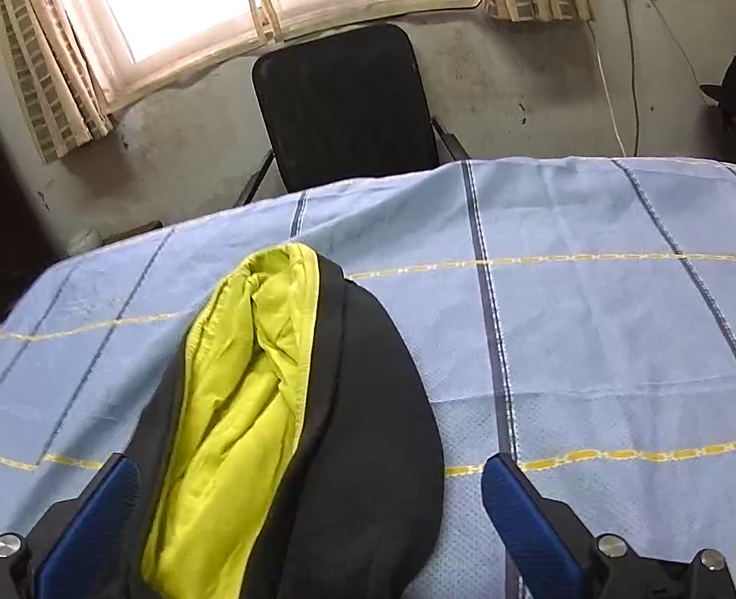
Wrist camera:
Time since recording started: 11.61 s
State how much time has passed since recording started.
11.61 s have passed since recording started.
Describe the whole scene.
A dark fabric item with a bright yellow-green lining lies on a light blue cloth with dark and yellow stripes, between two blue-padded gripper fingers. Behind it, a black chair stands against a stained, pale wall beneath a bright window with patterned curtains. Some thin cables hang along the wall on the right.
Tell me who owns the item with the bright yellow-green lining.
I can't tell from the photo who owns it.
At what distance from the camera does point 618,509 appear? Report lengths in m. Use a full sentence.
From where the picture was taken, point 618,509 is about 0.137 m away.
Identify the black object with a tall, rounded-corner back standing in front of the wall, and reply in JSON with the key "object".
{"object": "chair"}
